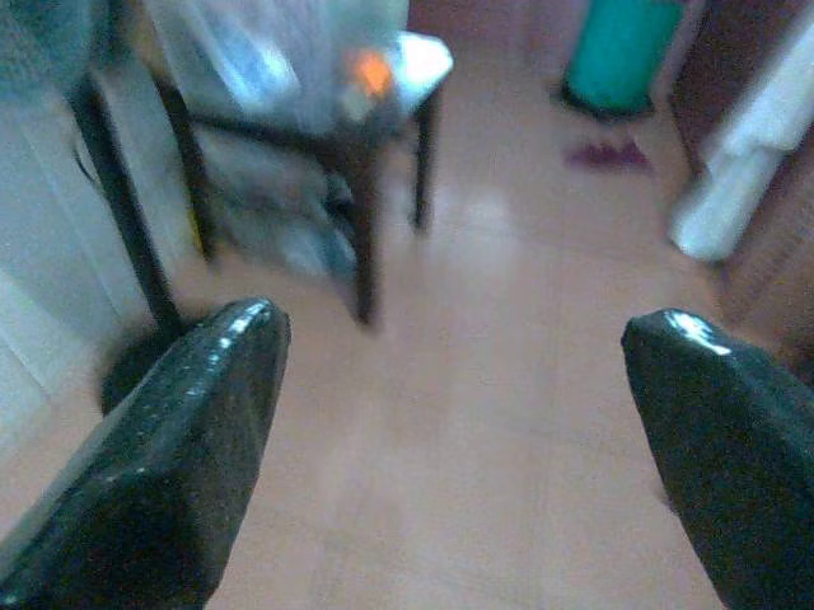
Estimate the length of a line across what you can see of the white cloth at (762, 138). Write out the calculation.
Real size ≈ 12.7 cm
Edge pixels: (728, 117), (785, 153)
Apparent size = sqrt((785 - 728)^2 + (153 - 117)^2) = 67 px
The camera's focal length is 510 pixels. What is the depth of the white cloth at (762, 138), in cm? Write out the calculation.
Distance = focal length * real size / apparent size = 510 * 12.7 / 67 = 96.7 cm
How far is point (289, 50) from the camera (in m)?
0.676
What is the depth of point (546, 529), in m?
0.782
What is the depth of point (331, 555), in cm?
74.4
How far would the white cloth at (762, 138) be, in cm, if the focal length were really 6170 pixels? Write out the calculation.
Distance = focal length * real size / apparent size = 6170 * 12.7 / 67 = 1169.5 cm
